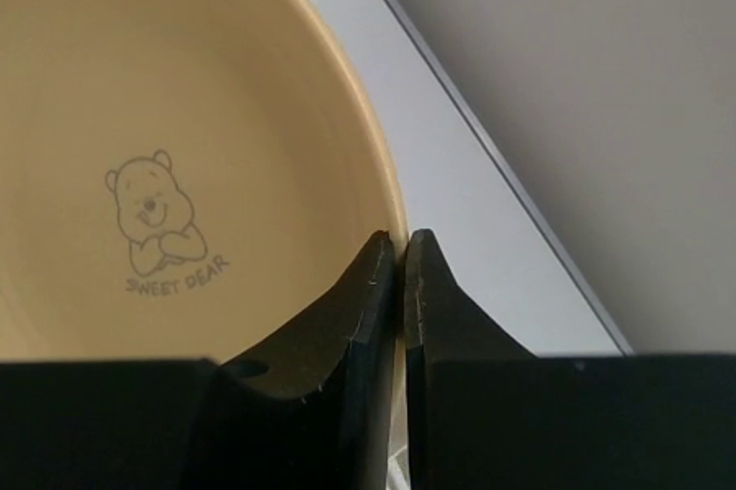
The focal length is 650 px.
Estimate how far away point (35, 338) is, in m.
0.197
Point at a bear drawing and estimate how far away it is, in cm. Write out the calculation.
Position in the image: (156, 213)
Edges: (137, 159), (171, 263)
Apparent size = √((171 - 137)² + (263 - 159)²) = 109 px
True size ≈ 3.0 cm
Distance from the camera = focal length · true size / apparent size = 650 · 3.0 / 109 = 17.9 cm
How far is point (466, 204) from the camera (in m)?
0.574
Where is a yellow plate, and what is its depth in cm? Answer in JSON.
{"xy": [146, 162], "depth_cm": 17.7}
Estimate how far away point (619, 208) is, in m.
0.578
